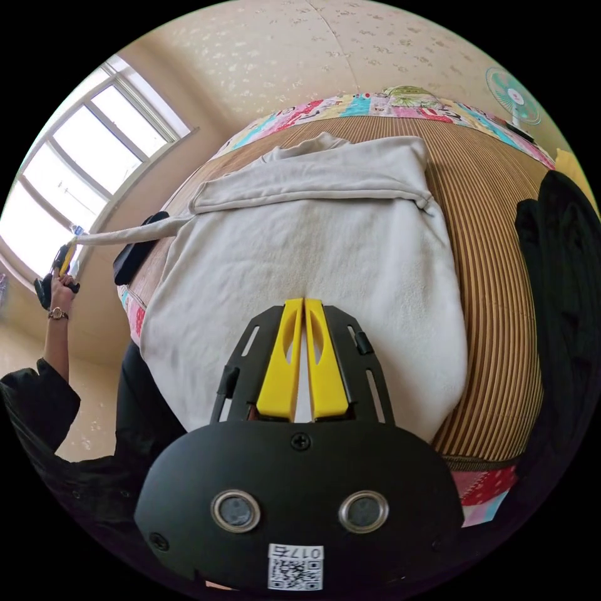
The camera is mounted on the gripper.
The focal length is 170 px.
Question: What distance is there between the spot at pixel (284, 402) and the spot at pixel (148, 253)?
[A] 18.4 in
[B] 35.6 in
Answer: [B]

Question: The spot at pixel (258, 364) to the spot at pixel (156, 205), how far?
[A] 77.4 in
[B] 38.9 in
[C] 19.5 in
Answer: [A]

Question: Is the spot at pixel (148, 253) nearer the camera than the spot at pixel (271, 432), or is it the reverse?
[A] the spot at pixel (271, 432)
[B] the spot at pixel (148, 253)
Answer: [A]

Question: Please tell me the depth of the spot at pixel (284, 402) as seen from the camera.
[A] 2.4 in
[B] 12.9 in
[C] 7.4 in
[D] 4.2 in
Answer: [A]

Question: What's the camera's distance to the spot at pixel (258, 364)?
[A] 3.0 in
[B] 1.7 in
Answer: [A]

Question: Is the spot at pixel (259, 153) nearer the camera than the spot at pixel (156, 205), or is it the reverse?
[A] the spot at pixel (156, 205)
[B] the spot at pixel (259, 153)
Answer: [B]

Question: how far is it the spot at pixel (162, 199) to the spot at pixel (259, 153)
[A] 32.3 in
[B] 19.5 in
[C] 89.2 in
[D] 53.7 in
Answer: [D]

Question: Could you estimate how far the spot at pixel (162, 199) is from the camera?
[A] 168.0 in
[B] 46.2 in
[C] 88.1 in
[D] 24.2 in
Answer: [B]

